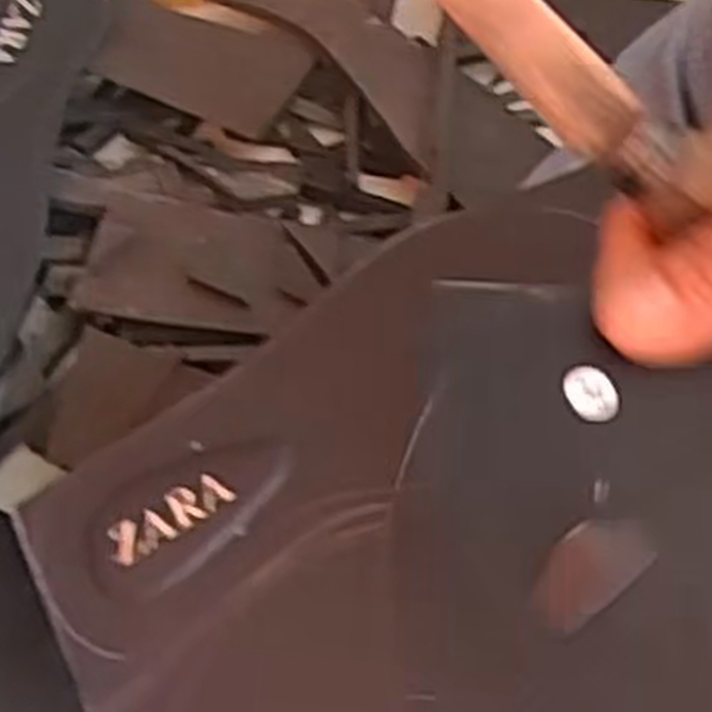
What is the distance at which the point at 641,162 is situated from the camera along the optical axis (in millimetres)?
250

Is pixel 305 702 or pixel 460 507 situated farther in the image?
pixel 305 702

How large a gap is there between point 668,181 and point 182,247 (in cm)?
33.0

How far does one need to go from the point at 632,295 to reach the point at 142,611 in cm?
24.1

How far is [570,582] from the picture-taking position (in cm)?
21.6

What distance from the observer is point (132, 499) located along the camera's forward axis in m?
0.426

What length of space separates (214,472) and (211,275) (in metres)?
0.138

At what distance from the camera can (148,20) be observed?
24.34 inches

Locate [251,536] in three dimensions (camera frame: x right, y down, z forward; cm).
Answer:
(-3.6, 6.3, 41.6)

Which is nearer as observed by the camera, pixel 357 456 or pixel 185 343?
pixel 357 456

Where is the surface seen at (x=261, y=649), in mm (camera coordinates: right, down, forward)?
(-31, 99, 408)

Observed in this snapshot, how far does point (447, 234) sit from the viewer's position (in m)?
0.414

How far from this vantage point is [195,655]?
41.2 cm

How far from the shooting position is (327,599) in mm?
407

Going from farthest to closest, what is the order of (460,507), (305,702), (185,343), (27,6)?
(27,6), (185,343), (305,702), (460,507)

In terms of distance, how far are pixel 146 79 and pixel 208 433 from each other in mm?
263

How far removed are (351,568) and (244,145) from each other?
11.30 inches

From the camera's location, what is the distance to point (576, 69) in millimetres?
251

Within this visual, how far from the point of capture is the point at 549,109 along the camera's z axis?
256 millimetres

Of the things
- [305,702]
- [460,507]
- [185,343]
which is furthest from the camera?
[185,343]

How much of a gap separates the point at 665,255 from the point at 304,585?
210 millimetres

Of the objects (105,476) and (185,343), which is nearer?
(105,476)

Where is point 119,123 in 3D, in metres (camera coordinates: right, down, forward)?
(-0.130, -0.129, 0.630)
